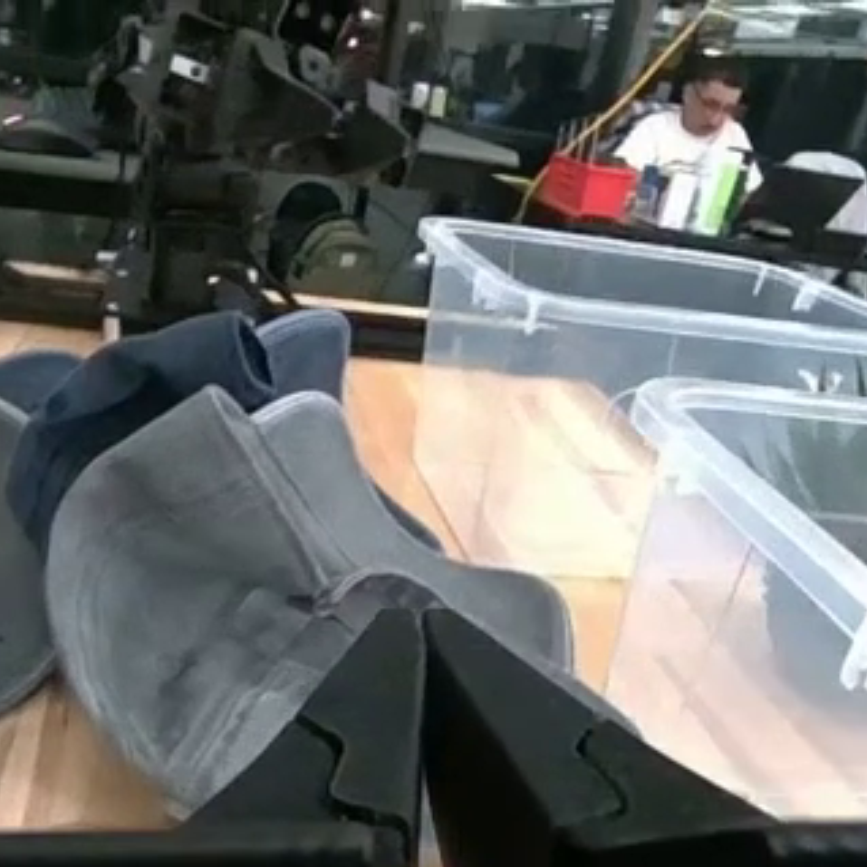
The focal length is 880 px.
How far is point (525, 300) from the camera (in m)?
0.381
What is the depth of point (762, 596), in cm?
24.2
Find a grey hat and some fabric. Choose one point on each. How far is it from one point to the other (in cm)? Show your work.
Grey hat: at (232, 558), depth ≈ 31.5 cm
Fabric: at (104, 395), depth ≈ 33.1 cm
Difference across the image ≈ 7.8 cm
Depth difference = 33.1 − 31.5 = 1.6 cm
Distance = √(difference across the image² + depth difference²) = √(7.8² + 1.6²) = 8.0 cm
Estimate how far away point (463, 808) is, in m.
0.082
